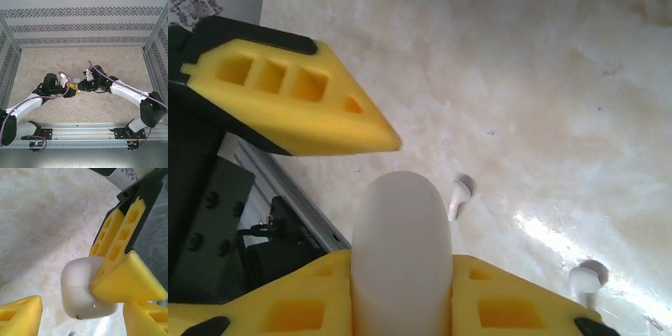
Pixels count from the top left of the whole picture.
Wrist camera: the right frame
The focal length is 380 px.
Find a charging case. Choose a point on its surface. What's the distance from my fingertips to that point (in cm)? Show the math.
Where the fingertips would meet: at (404, 276), depth ~ 9.3 cm
Charging case: at (400, 264), depth ~ 7.2 cm
Forward = object depth - fingertip depth = 7.2 - 9.3 = -2.1 cm
Right of the fingertips ~ -0.1 cm
Down from the fingertips ~ -1.0 cm
Total distance = sqrt(forward**2 + right**2 + down**2) = sqrt((-2.1)**2 + (-0.1)**2 + (-1.0)**2) = 2.3 cm
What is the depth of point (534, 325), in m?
0.07
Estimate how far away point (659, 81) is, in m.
0.18
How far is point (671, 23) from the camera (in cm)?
18.1
